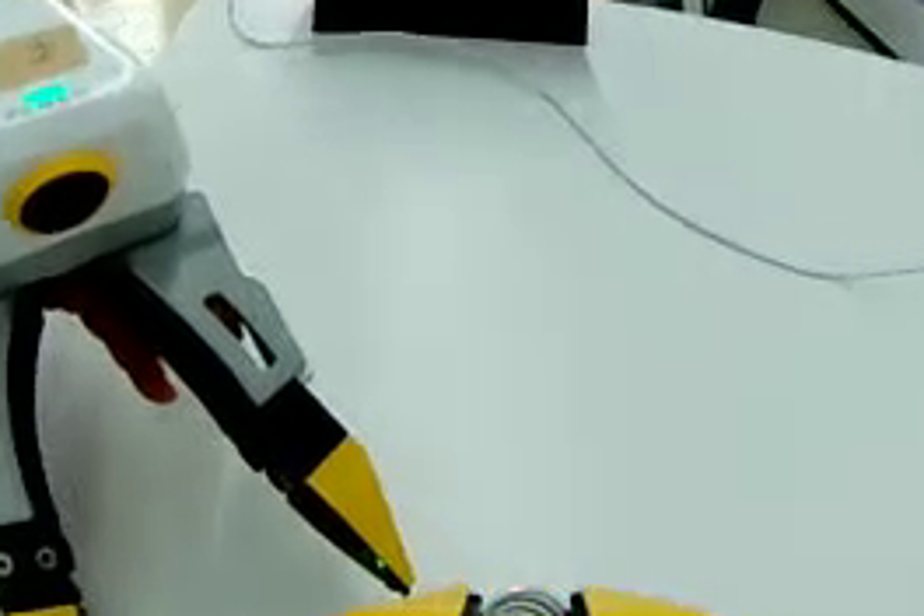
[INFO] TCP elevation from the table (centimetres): 12.3
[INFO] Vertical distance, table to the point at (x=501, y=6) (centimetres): 3.2
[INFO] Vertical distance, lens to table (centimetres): 24.9
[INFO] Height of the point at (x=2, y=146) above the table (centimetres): 17.0
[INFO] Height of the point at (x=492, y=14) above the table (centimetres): 2.3
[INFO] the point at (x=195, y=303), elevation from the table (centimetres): 10.0
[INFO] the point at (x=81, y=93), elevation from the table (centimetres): 17.4
